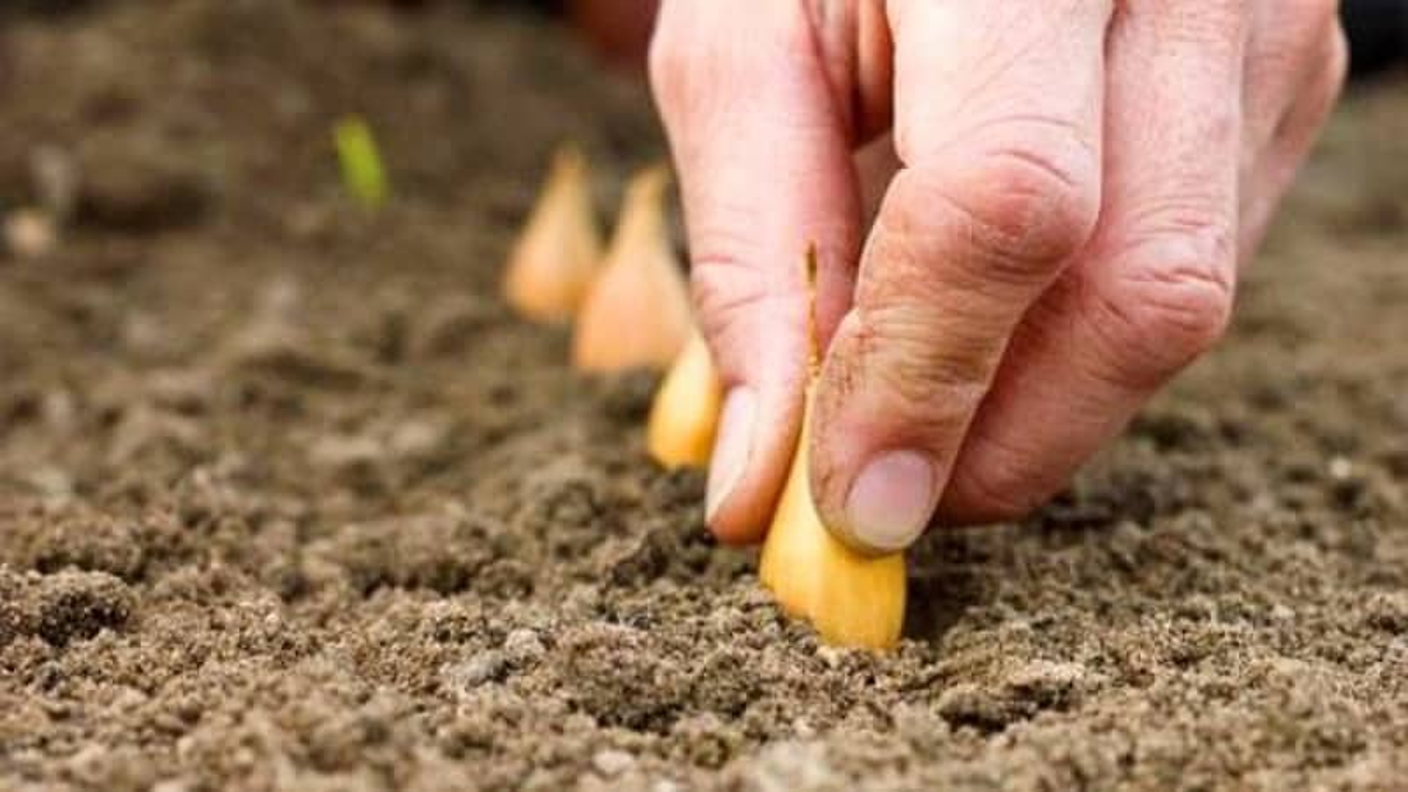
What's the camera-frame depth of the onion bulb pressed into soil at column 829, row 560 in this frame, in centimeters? Close to 36.0 cm.
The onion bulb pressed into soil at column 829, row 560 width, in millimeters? 16 mm
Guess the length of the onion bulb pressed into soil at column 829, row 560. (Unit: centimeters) About 4.6 cm, I think.
